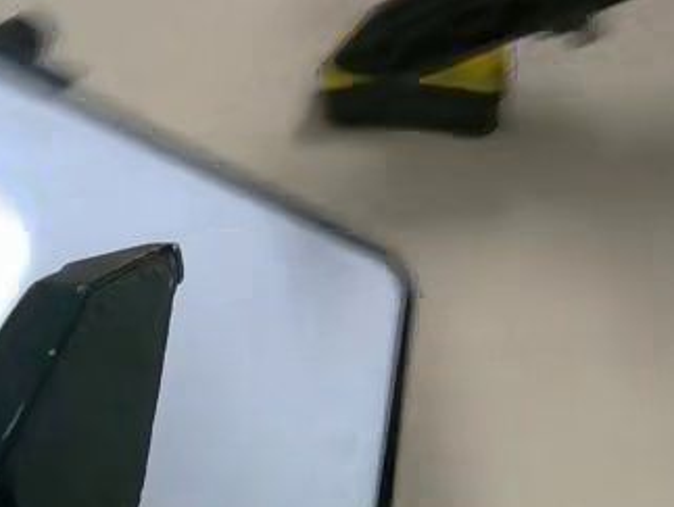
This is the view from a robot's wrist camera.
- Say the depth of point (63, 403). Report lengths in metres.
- 0.069 m.
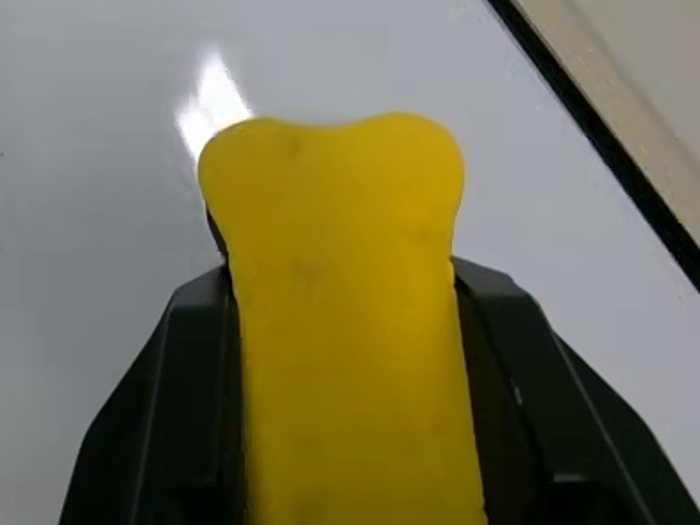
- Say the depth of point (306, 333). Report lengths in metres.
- 0.081 m.
